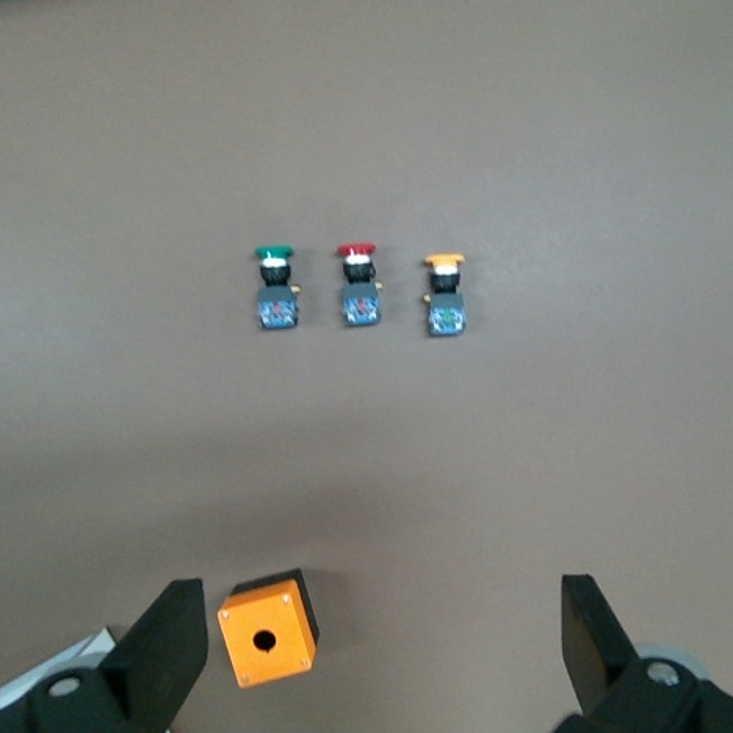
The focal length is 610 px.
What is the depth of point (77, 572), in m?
0.622
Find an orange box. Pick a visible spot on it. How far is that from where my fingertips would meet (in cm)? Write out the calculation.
Where the fingertips would meet: pixel (383, 588), depth ≈ 16.4 cm
Orange box: pixel (268, 624), depth ≈ 57.0 cm
Ahead = object depth - fingertip depth = 57.0 - 16.4 = 40.6 cm
Right of the fingertips ≈ -13.6 cm
Down from the fingertips ≈ 18.3 cm
Straight-line distance = sqrt(ahead^2 + right^2 + down^2) = sqrt(40.6^2 + (-13.6)^2 + 18.3^2) = 46.6 cm
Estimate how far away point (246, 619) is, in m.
0.569
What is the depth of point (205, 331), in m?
0.609
